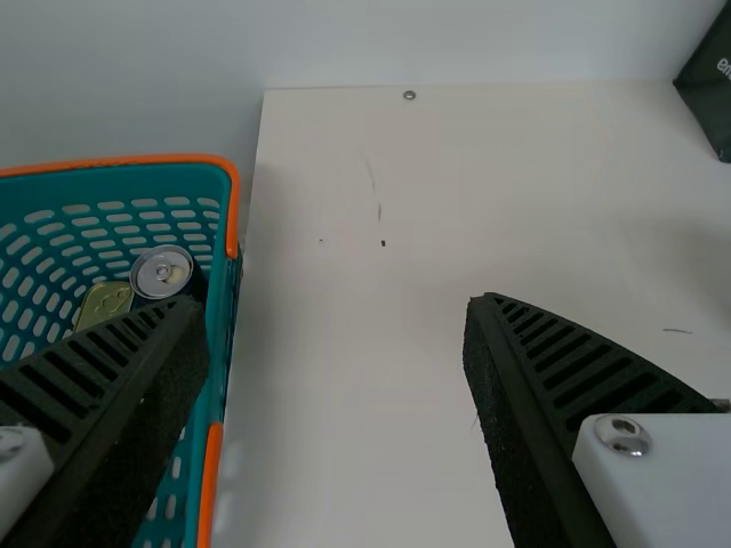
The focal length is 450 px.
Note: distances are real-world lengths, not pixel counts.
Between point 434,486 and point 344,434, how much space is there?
0.240 feet

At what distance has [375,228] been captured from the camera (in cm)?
42.2

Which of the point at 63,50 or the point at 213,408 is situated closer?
the point at 213,408

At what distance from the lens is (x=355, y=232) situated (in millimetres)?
421

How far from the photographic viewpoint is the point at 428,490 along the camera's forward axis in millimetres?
309

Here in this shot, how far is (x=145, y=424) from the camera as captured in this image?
8.4 cm

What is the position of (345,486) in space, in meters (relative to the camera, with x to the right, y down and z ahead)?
(-0.014, 0.154, 0.311)

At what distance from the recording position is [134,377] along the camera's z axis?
3.42 inches

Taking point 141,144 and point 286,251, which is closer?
point 286,251

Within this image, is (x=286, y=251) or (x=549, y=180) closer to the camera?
(x=286, y=251)

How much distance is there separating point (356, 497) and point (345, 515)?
0.045 feet

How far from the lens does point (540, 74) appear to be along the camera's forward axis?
1.699ft

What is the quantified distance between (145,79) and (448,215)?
381 millimetres

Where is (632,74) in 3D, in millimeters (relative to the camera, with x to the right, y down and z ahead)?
(315, -227, 521)

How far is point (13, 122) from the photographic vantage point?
55.0cm

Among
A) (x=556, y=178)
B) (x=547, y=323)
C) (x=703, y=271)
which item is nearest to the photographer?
(x=547, y=323)

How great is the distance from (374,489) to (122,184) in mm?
357

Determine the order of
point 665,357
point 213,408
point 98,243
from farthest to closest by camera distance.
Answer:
point 98,243 > point 665,357 > point 213,408

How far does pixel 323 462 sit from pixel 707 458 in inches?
11.47

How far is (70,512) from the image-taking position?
6.1 centimetres

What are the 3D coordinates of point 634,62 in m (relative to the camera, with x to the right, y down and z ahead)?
(0.310, -0.236, 0.507)

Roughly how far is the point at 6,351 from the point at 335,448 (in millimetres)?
339

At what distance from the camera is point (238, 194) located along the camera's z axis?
0.37 m
